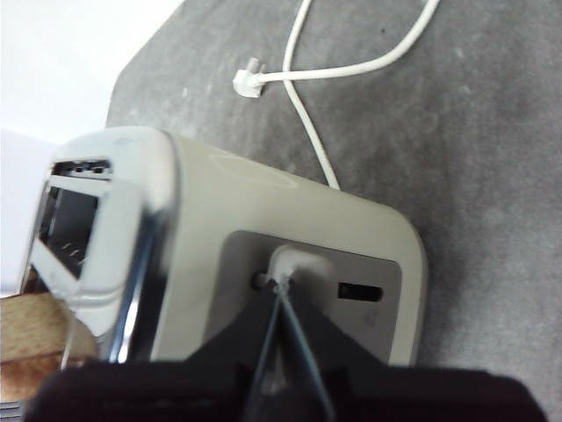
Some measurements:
The depth of the spot at pixel (x=299, y=249) is 16 cm.
Looking at the spot at pixel (x=337, y=375) and the spot at pixel (x=219, y=281), what sits nearer the lens is the spot at pixel (x=337, y=375).
The spot at pixel (x=487, y=63) lies at roughly 23 cm from the camera.
The spot at pixel (x=141, y=237) and the spot at pixel (x=487, y=63) are 21 cm apart.
The camera is separated from the spot at pixel (x=456, y=266) by 22 cm.
The range from the camera to the spot at pixel (x=141, y=237) is 13 cm.
